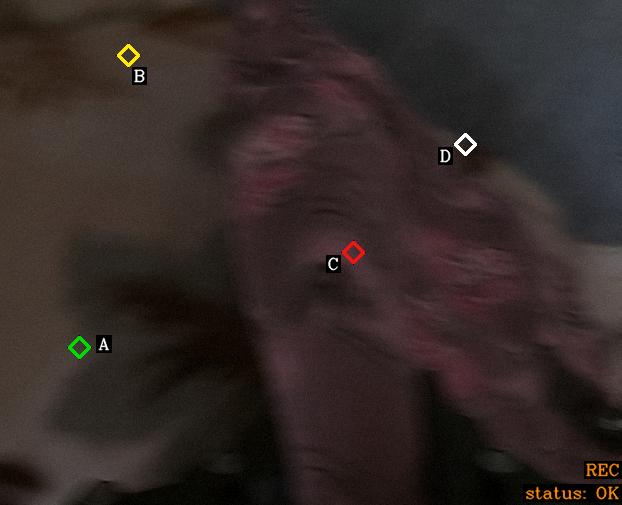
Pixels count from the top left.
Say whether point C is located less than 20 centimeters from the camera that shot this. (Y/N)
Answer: Y
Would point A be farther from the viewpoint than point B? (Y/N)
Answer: N
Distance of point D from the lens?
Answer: 43.2 centimeters
